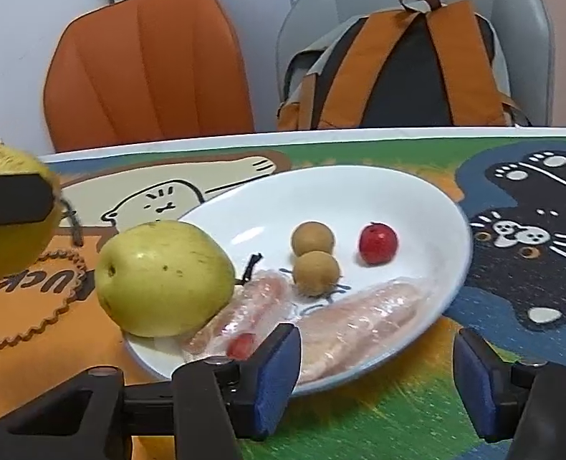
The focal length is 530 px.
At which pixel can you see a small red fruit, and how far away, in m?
(377,243), 0.323 m

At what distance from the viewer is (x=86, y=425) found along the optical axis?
78 millimetres

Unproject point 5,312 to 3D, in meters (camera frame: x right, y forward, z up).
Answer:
(-0.242, 0.413, -0.071)

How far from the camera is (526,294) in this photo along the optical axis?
282 millimetres

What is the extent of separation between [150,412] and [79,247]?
41.5 centimetres

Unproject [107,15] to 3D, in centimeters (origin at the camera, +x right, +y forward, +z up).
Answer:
(-43.5, 115.4, 49.7)

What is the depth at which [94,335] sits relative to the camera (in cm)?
35.7

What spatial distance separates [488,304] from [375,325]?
3.18 inches

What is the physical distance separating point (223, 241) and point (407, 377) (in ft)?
0.548

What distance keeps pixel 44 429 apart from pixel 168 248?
191mm

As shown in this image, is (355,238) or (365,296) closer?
(365,296)

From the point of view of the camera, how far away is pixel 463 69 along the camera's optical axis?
2.212ft

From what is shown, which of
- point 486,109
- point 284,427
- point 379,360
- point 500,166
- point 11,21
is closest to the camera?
point 379,360

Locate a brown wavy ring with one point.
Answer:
[22,320]

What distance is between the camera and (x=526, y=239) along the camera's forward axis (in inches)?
12.65

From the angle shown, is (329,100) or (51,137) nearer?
(329,100)

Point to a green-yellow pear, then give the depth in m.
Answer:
[166, 277], 0.264 m

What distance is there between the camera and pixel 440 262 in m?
0.285

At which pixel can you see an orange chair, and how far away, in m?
(148, 73), 1.170 m

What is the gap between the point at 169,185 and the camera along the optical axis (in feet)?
1.758

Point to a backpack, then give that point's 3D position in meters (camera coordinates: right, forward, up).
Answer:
(403, 66), at (0.167, 0.726, 0.234)

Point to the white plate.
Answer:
[431,209]

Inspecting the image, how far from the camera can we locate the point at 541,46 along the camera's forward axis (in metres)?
0.654
